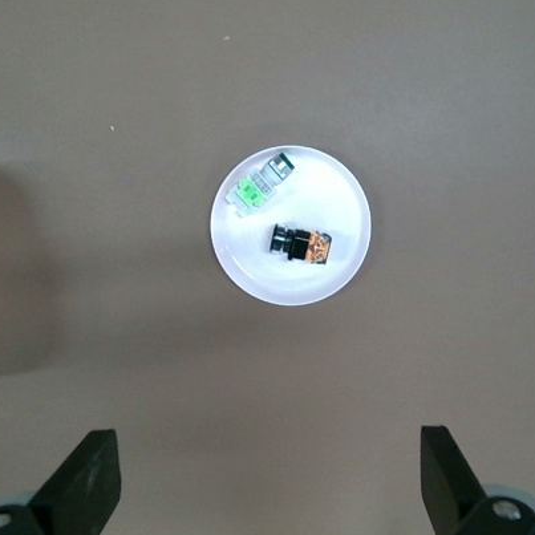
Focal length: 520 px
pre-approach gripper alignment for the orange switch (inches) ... right by 0.5, up by 0.7
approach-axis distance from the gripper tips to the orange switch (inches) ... 16.7
